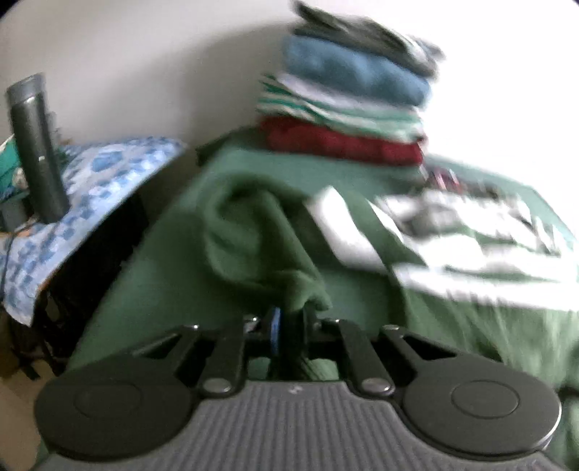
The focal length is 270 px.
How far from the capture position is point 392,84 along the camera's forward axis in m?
0.322

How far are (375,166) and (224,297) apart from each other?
303mm

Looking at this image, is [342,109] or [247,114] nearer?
[342,109]

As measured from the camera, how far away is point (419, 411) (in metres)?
0.048

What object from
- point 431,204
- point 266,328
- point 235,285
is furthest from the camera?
point 431,204

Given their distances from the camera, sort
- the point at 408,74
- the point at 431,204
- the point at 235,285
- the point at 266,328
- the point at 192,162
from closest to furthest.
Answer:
the point at 266,328
the point at 235,285
the point at 431,204
the point at 408,74
the point at 192,162

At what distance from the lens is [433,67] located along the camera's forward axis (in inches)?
11.74

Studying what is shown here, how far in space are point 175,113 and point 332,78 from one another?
0.378 meters

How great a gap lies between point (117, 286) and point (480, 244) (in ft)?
1.075

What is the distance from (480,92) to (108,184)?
0.712 metres

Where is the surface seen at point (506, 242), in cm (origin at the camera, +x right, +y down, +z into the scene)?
(23.3, 0.1, 23.9)

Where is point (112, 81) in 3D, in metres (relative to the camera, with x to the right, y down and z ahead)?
(-0.452, -0.387, 0.453)

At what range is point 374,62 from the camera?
0.978 feet

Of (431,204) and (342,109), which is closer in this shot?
(431,204)

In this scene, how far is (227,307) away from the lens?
16.4 cm

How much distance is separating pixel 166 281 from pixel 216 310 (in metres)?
0.048

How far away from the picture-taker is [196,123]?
1.742 ft

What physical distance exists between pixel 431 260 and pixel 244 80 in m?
0.485

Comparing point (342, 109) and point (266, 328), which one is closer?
point (266, 328)

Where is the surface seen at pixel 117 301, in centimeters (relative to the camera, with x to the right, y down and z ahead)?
(-12.7, 4.2, 15.6)

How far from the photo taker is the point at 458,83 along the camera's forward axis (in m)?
0.424

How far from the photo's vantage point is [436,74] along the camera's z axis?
0.307 m

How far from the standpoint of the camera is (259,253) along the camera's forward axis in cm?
18.8
